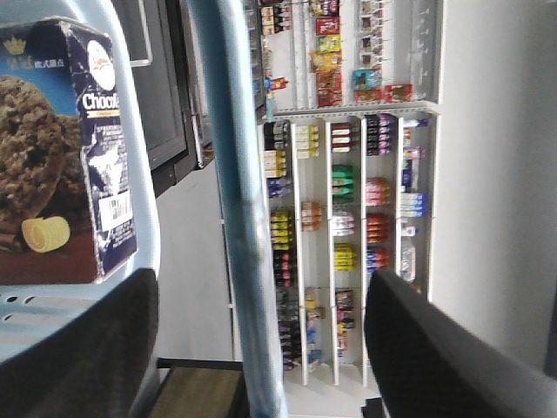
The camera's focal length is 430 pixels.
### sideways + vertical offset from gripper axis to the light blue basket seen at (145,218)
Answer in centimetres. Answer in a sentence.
To line the gripper up with the light blue basket seen at (145,218) in its own frame, it should move 7.3 centimetres left and 4.2 centimetres down.

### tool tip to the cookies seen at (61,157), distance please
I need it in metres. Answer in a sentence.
The cookies seen at (61,157) is located 0.136 metres from the end effector's fingertips.

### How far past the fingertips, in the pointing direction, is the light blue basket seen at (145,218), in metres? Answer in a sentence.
Projected onto the approach axis, the distance from the fingertips to the light blue basket seen at (145,218) comes to 0.142 metres.

